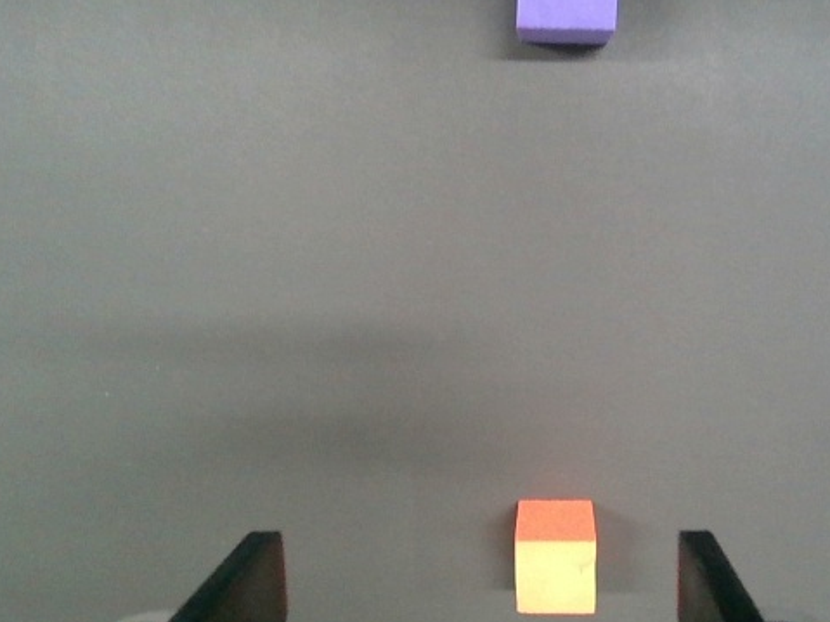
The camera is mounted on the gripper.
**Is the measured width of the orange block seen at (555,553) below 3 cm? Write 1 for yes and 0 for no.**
0

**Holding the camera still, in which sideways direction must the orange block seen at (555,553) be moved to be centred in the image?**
left

